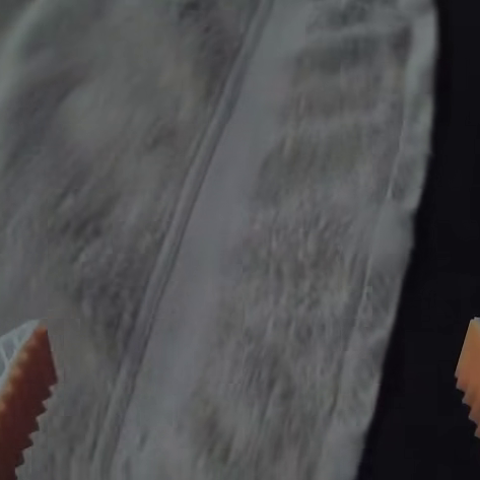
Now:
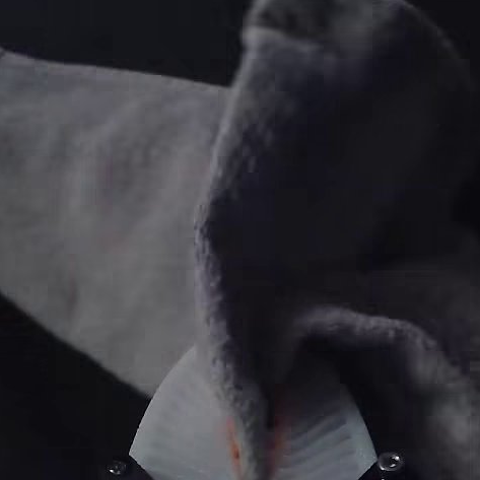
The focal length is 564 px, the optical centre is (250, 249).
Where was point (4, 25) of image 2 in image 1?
out of view
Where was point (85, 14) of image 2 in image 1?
out of view
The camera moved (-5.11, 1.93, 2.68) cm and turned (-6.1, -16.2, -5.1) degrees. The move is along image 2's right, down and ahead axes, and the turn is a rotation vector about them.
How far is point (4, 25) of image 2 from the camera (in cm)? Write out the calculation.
In image 1: out of view, so can't triangulate
Depth ≈ 32.3 cm
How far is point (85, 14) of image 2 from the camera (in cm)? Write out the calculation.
In image 1: out of view, so can't triangulate
Depth ≈ 28.7 cm
